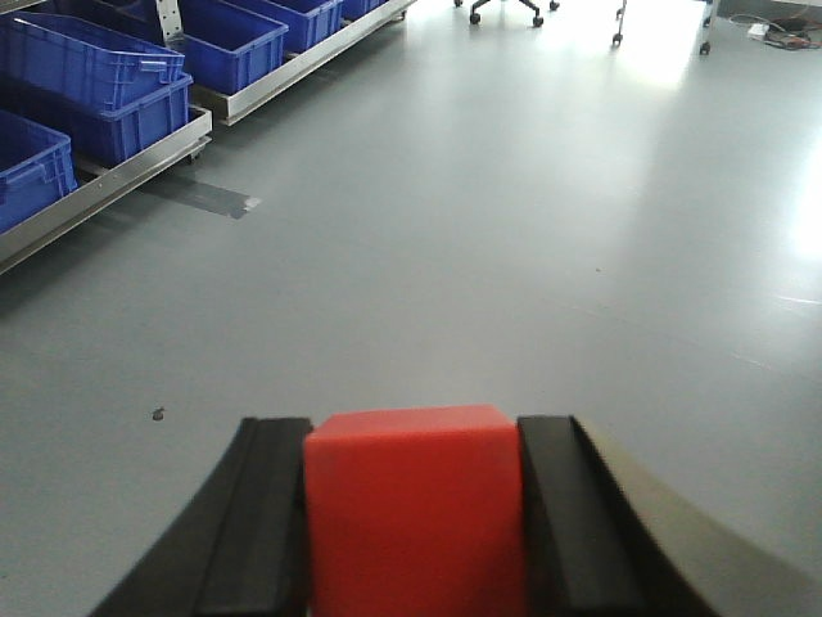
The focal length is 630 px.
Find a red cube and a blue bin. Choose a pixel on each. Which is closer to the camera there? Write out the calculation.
Red cube: pixel (415, 489), depth ≈ 9.9 cm
Blue bin: pixel (35, 153), depth ≈ 165.6 cm
Comparison: 9.9 < 165.6
Closer to the camera: red cube
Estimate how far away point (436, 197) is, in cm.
212.2
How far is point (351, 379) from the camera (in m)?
1.469
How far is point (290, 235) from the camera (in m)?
1.925
